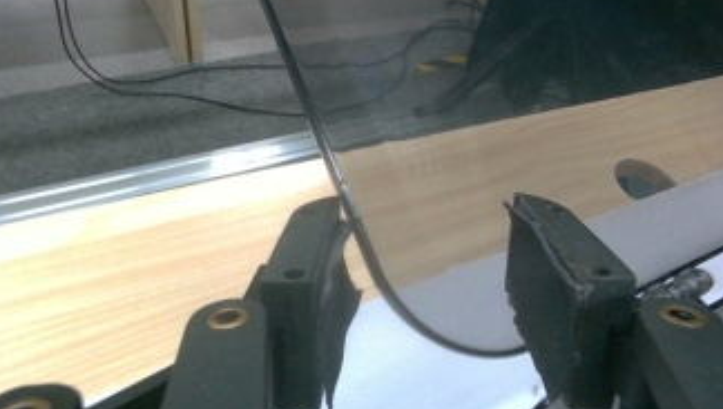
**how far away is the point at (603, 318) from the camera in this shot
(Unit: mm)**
71

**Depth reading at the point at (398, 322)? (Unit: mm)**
201

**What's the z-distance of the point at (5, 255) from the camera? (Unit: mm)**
214

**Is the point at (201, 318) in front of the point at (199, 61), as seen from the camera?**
Yes.

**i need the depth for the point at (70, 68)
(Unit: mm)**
1264

